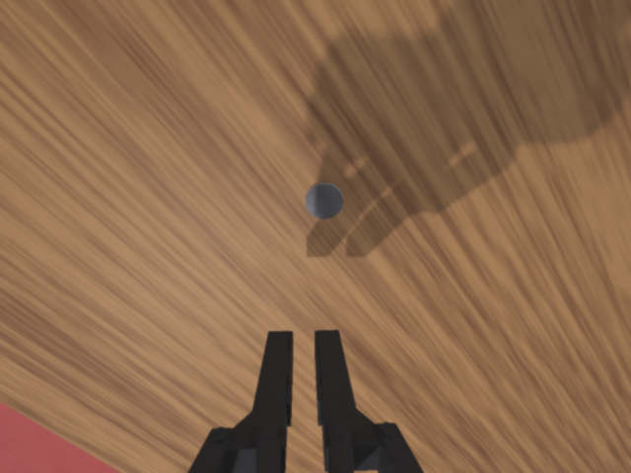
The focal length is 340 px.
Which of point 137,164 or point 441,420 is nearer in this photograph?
point 137,164

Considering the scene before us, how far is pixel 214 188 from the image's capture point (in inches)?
6.96

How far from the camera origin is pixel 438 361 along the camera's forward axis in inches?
9.14

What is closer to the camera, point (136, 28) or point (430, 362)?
point (136, 28)

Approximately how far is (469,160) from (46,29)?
0.654 ft

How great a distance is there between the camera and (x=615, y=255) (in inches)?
7.90

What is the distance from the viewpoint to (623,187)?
183 mm

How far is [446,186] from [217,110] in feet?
0.394

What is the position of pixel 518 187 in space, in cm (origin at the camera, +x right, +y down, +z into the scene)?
(10.6, -2.6, 18.1)

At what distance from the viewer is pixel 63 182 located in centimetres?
17.3

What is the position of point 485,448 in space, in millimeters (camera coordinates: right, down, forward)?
(135, 169, 274)

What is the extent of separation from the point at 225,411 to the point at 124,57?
0.742 feet

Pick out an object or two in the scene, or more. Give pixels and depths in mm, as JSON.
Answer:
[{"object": "coin", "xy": [323, 200], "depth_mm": 179}]

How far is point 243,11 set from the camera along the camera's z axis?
0.144m

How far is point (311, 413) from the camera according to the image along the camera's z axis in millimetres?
251

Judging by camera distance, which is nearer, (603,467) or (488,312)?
(488,312)

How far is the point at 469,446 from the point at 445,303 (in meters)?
0.146

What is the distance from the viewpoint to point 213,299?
8.09 inches
